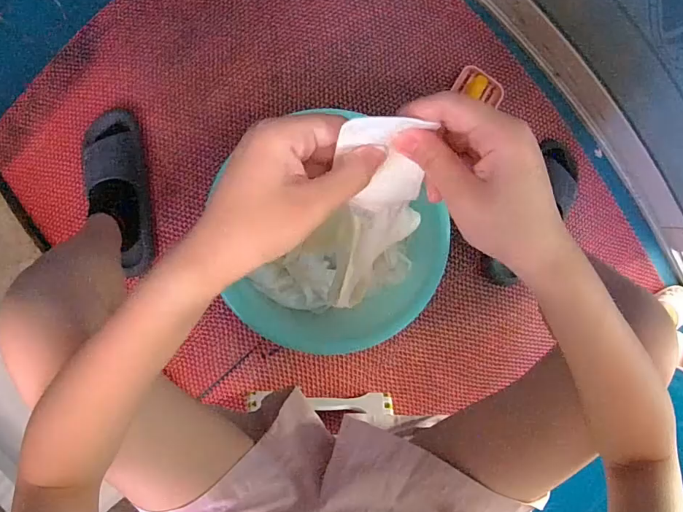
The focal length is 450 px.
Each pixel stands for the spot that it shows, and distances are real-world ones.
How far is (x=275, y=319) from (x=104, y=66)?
526 mm

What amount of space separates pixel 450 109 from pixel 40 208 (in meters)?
0.699

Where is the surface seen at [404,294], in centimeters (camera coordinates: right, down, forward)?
(8.8, 5.4, 62.5)

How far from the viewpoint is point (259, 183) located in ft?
0.695

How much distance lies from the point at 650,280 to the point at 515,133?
806 mm

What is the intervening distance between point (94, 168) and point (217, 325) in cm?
33.4

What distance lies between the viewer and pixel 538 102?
0.727 m

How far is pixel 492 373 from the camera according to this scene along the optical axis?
0.779 m

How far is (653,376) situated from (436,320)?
0.523 meters

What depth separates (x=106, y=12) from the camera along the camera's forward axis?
626 millimetres

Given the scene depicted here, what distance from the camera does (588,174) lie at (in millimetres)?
738

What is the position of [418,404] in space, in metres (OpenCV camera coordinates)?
(0.142, 0.268, 0.773)

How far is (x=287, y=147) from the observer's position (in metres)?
0.213

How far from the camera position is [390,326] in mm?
608

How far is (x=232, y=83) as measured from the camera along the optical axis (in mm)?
688

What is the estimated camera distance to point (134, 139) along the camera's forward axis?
2.197ft

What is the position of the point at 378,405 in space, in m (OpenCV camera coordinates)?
(0.062, 0.242, 0.702)
